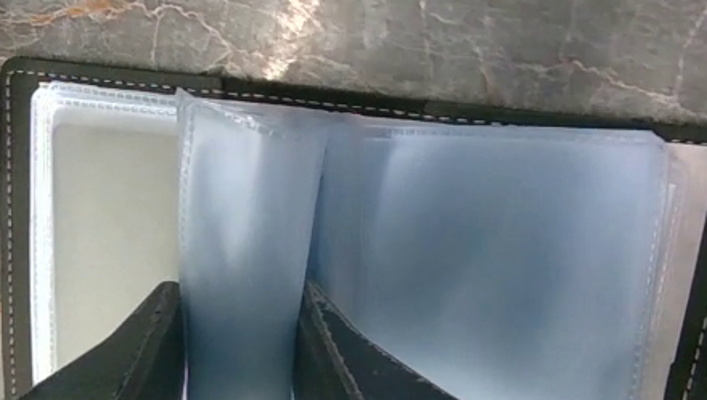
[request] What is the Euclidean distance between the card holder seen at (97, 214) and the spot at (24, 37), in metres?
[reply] 0.046
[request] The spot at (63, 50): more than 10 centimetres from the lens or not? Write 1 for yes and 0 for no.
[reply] 1
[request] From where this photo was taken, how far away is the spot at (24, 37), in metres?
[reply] 0.158
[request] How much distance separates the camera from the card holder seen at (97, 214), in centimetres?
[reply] 16.3
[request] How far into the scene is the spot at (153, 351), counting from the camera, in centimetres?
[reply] 9.8
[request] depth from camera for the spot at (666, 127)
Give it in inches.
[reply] 5.3
